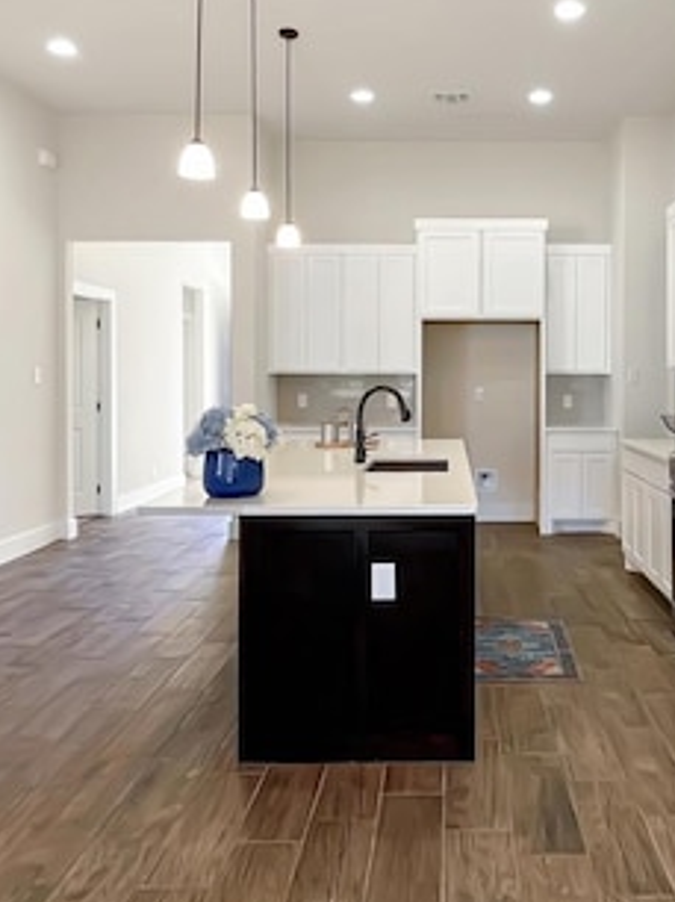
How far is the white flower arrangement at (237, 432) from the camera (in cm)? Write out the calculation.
Endpoints: (188, 432), (277, 436)
True span: about 30.3 cm
Span in pixels = sqrt((277 - 188)^2 + (436 - 432)^2) = 89 px
Focal length: about 930 px
Depth = focal length * true span / span in pixels = 930 * 30.3 / 89 = 316.6 cm
